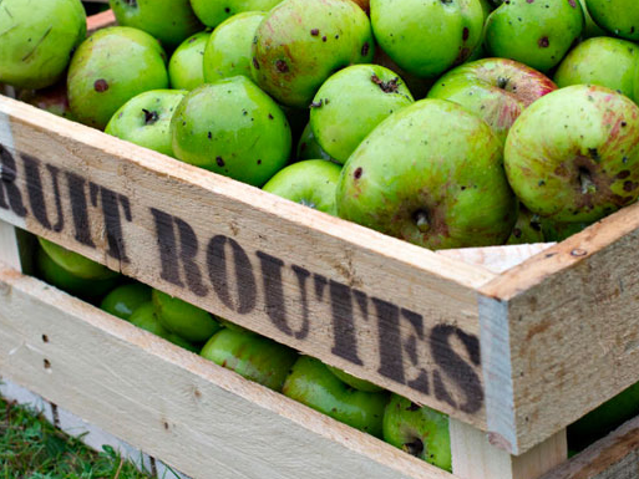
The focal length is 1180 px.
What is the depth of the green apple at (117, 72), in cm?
257.6
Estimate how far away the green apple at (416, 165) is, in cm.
188.8
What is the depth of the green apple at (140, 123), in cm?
238.9
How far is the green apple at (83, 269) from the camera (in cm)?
263.9
